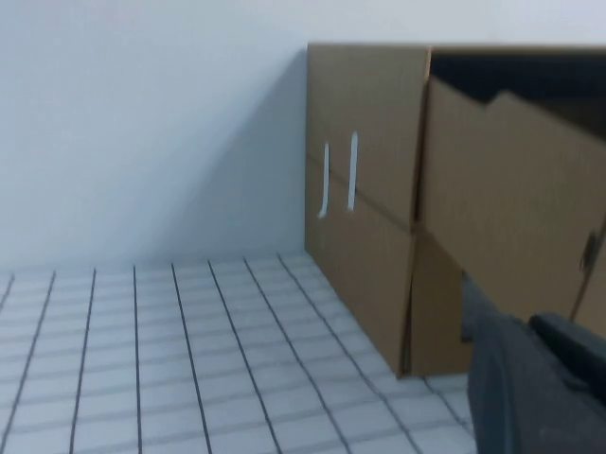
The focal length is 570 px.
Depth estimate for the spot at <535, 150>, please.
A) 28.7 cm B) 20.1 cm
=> A) 28.7 cm
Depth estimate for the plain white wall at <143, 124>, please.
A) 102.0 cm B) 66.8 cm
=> B) 66.8 cm
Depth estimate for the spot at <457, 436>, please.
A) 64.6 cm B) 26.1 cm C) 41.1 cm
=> C) 41.1 cm
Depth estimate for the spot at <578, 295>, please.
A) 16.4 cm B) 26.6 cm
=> B) 26.6 cm
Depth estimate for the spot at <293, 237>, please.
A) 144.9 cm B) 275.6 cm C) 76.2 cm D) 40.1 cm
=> C) 76.2 cm
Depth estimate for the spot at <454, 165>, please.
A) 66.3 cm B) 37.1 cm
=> B) 37.1 cm
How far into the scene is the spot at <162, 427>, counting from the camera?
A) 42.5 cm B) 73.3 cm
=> A) 42.5 cm
